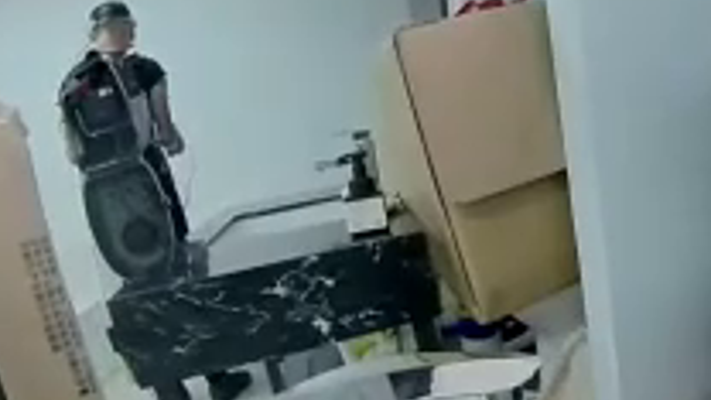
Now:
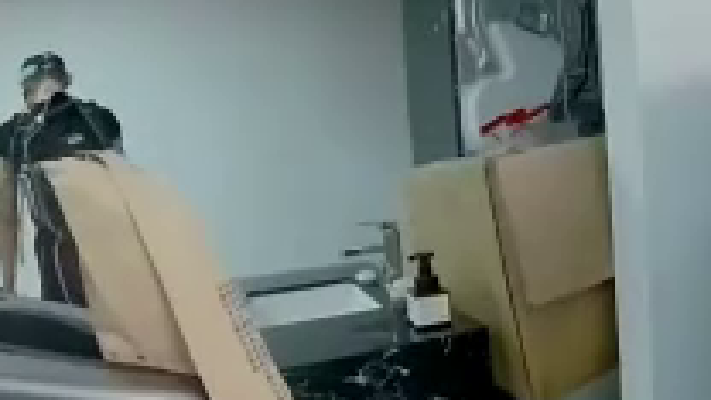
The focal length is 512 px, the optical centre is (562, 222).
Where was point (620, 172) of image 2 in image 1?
[561, 40]
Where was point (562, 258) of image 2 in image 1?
[495, 144]
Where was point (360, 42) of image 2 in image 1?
out of view
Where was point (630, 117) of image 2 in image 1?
out of view
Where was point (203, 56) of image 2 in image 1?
out of view
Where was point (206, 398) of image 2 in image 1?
moved
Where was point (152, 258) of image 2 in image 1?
moved
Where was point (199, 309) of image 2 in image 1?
moved
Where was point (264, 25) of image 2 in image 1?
out of view
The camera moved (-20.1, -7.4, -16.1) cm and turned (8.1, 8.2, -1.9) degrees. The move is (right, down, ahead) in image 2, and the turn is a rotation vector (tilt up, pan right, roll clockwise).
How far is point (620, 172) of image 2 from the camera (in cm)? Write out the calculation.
Same point in image 1: (561, 40)
Lens distortion: small
Corrected for the turn = (561, 40) rotated by (-8.1, -8.2, 1.9) degrees = (493, 116)
Shift in x = 493 - 620 = -127 px
Pixels from centre = 493 - 562 = -69 px
Depth = (focal length * move right - pixels from centre * move ahead) / shift = (512 * (-20.1) - (-69) * (-16.1)) / (-127) = (-10291.2 - 1110.9) / (-127) = -11402.1 / (-127) = 89.8 cm
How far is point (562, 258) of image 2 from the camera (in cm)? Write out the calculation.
Same point in image 1: (495, 144)
Lens distortion: small
Corrected for the turn = (495, 144) rotated by (-8.1, -8.2, 1.9) degrees = (421, 212)
Shift in x = 421 - 562 = -141 px
Pixels from centre = 421 - 562 = -141 px
Depth = (focal length * move right - pixels from centre * move ahead) / shift = (512 * (-20.1) - (-141) * (-16.1)) / (-141) = (-10291.2 - 2270.1) / (-141) = -12561.3 / (-141) = 89.1 cm
